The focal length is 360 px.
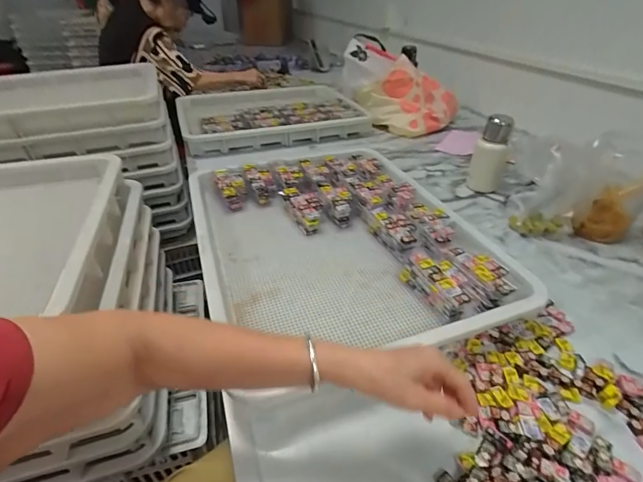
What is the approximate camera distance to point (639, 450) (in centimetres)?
41.6

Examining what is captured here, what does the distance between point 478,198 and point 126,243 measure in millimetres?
788

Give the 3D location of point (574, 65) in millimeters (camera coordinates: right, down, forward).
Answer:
(950, -659, 1349)

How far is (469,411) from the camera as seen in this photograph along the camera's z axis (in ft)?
1.172

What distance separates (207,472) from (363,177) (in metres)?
0.638

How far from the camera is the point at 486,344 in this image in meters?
0.532

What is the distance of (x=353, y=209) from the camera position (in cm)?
74.1

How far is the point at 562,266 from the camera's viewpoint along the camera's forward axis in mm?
691

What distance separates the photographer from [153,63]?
4.027ft

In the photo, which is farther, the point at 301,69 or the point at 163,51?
the point at 301,69

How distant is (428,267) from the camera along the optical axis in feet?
1.852

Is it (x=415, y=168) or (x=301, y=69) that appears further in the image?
(x=301, y=69)

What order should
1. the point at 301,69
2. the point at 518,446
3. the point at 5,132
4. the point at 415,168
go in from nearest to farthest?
the point at 518,446
the point at 5,132
the point at 415,168
the point at 301,69

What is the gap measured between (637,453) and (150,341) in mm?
545

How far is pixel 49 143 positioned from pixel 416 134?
1.069m

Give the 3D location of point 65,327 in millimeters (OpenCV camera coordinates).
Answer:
(-197, 66, 275)

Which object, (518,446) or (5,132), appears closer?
(518,446)

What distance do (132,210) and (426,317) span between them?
1.815 ft

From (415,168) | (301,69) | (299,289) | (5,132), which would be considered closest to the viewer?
(299,289)

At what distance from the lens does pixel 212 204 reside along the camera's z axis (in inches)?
32.28

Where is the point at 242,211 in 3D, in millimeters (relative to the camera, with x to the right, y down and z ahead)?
(-172, -64, 786)

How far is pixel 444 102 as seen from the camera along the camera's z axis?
1312mm

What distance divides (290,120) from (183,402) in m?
0.850
